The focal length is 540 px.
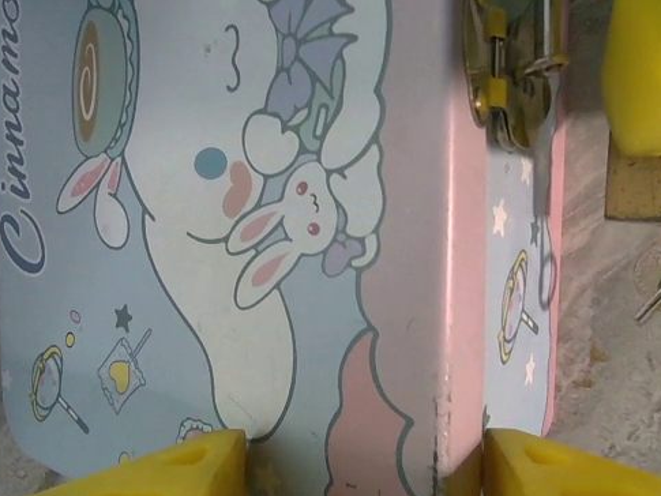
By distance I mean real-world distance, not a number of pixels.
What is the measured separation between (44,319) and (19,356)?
1.8cm

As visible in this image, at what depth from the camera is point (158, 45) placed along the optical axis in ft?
0.32

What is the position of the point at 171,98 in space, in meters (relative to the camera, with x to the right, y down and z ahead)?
(-0.028, -0.026, 0.095)

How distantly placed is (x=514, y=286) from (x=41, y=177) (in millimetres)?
103

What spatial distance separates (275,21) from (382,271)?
0.04 metres

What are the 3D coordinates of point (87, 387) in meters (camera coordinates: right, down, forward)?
(-0.052, 0.030, 0.117)

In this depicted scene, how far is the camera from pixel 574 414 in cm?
12.9

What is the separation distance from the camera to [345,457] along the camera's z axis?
0.256 feet

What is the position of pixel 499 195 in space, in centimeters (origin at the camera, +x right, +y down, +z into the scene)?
(2.8, -0.9, 8.6)

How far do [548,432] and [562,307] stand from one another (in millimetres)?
33

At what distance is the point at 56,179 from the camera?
118 mm

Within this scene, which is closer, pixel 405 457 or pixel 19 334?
pixel 405 457

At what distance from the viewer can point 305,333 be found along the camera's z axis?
0.264 feet

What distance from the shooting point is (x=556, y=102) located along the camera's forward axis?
0.386 feet

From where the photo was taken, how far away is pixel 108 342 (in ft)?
0.36

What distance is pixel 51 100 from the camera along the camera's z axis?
0.12 meters

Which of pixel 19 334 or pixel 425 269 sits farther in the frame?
pixel 19 334

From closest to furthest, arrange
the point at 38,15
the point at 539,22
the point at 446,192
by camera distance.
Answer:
the point at 446,192
the point at 539,22
the point at 38,15

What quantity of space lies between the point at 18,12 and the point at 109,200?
0.174 feet

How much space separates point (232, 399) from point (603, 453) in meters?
0.09

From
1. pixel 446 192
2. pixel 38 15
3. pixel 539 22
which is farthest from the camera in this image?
pixel 38 15

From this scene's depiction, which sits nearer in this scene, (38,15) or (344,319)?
(344,319)

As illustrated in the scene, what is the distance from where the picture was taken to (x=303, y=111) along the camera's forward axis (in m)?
0.08
